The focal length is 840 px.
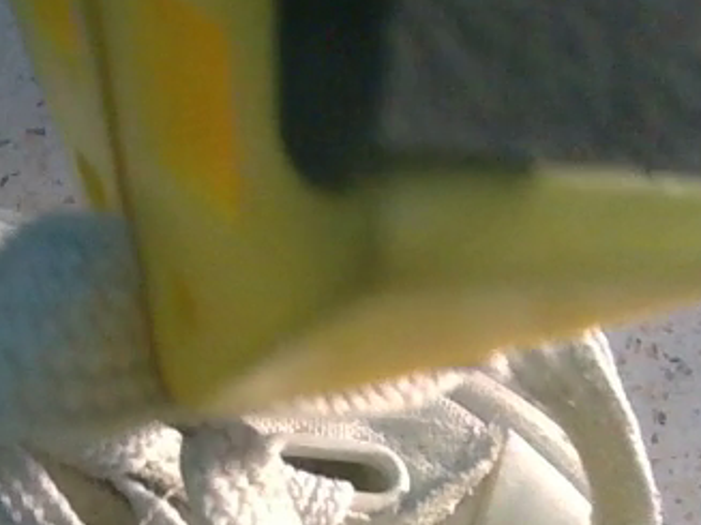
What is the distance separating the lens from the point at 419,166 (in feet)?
0.08

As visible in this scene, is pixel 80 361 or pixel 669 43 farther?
pixel 80 361

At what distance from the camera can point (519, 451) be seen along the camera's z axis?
0.427ft

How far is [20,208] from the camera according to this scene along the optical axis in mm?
188

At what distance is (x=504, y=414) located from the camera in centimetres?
13.5

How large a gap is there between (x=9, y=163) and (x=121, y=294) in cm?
15.4

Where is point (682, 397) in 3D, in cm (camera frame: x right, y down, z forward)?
(7.1, 2.9, 18.3)

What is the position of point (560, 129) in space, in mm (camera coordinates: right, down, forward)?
(7, -4, 27)

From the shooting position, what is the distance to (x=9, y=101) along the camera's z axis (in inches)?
7.82

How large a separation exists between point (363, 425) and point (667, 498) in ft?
0.27

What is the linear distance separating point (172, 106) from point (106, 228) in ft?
0.07

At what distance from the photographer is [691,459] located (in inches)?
7.00

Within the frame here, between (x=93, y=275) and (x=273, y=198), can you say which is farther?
(x=93, y=275)

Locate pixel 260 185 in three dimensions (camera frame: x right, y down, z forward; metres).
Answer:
(-0.003, -0.003, 0.032)

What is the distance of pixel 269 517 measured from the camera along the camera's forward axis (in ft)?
0.23

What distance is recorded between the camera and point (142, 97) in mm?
41

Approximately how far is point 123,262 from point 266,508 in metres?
0.03

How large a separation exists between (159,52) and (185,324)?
1.7 cm

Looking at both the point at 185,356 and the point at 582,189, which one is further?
the point at 185,356

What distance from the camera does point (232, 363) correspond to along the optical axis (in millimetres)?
43
